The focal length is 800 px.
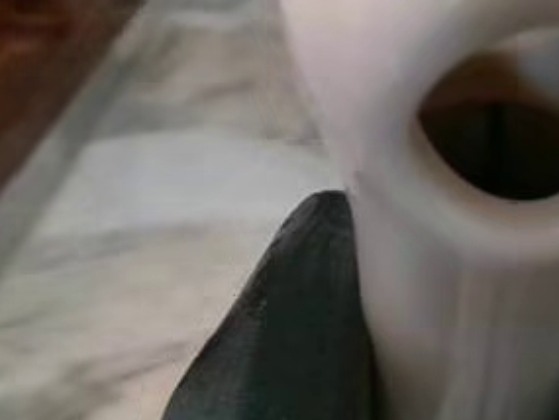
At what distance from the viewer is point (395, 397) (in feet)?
0.238

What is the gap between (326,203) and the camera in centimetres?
8.3

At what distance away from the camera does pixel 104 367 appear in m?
1.023

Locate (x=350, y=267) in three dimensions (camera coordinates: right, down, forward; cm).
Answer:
(0.7, 0.5, 7.3)

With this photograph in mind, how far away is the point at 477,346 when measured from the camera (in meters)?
0.062

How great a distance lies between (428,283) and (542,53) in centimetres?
1.9

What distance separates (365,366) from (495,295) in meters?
0.015

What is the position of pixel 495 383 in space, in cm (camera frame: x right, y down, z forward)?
(1.8, 1.4, 6.5)

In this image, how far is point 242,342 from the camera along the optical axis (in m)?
0.069

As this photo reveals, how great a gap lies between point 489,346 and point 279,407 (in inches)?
0.66

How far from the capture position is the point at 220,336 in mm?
84

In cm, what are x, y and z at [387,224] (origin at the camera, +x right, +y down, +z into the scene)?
(0.8, 0.1, 5.8)

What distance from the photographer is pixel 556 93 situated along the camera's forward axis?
5.8cm

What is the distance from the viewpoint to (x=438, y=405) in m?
0.070

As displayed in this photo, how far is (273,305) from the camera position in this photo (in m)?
0.070
